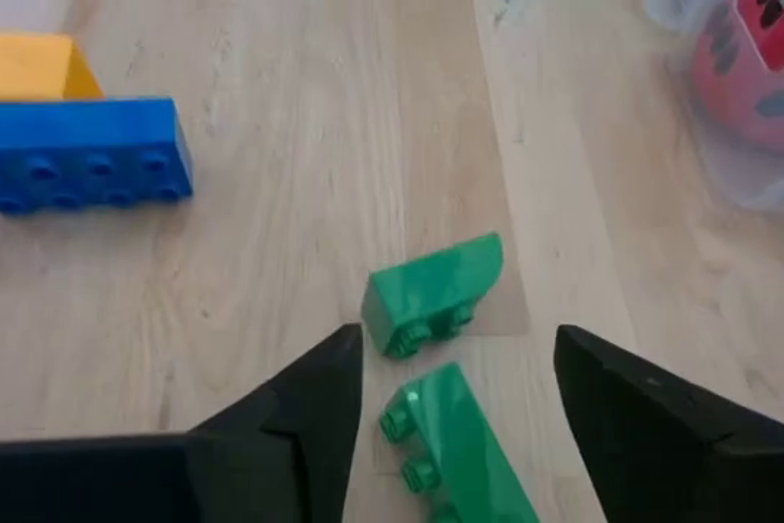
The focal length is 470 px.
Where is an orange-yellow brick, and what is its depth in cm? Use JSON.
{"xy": [12, 66], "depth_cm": 15.6}
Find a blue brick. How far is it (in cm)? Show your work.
Location: (57, 154)
Edges: (70, 102), (73, 209)
Span in pixels = √((73 - 70)² + (209 - 102)²) = 107 px
Physical span ≈ 3.7 cm
Depth = focal length × physical span / span in pixels = 470 × 3.7 / 107 = 16.3 cm
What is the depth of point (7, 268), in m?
0.155
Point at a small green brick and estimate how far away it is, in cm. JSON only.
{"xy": [424, 292], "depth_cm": 14.8}
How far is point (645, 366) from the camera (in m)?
0.082
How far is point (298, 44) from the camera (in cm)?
23.0
